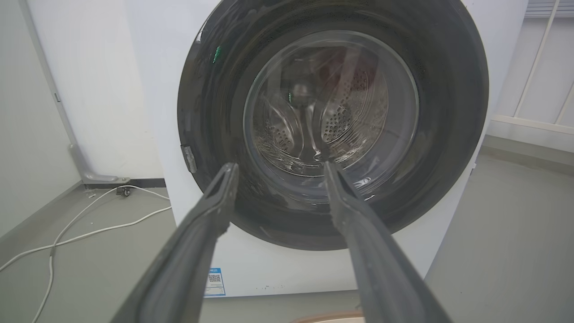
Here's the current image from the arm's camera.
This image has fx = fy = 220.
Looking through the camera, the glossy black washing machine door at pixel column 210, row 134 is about 34cm away.
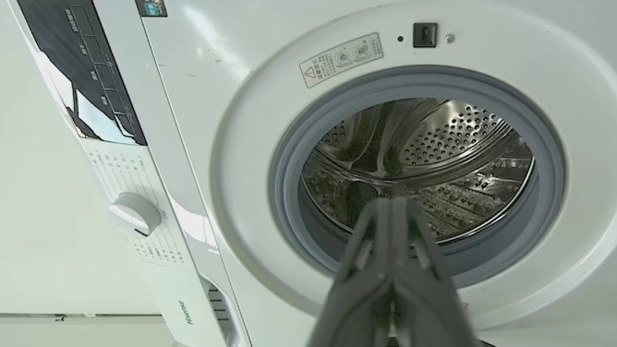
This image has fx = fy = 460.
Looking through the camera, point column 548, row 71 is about 41cm away.
